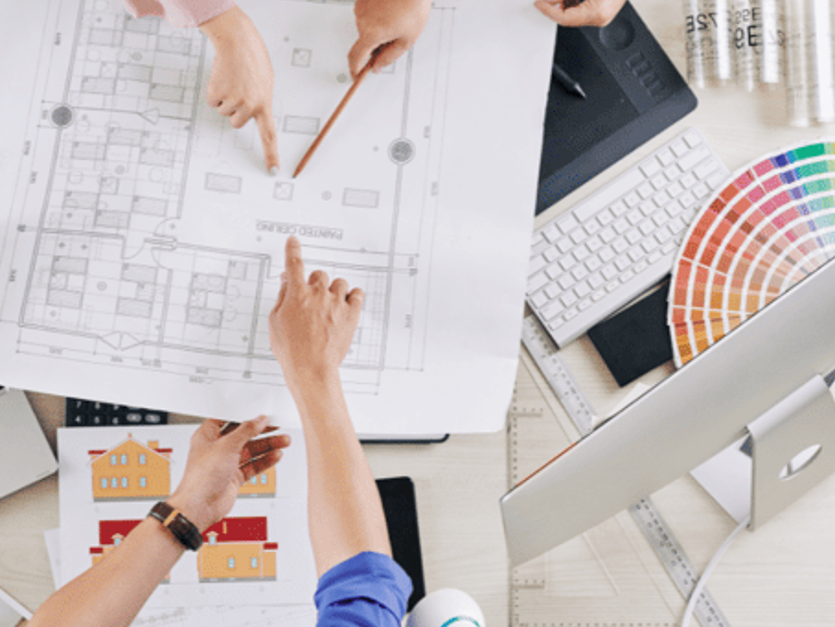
### Could you estimate how far the black graphics tablet located at (x=609, y=98) is from the camera? Answer in a sentence.
The depth is 46.1 in.

### how far away is the pantone color guide located at (x=766, y=236) from the camera in this shot
Answer in a sentence.
I'd say 45.4 in.

### Camera distance of the metal ruler located at (x=655, y=528)? Tell me briefly.
Roughly 45.0 in.

### Can you tell how far the architectural blueprint located at (x=228, y=547) is from the camera? Answer in a sentence.
The camera is 44.3 in from the architectural blueprint located at (x=228, y=547).

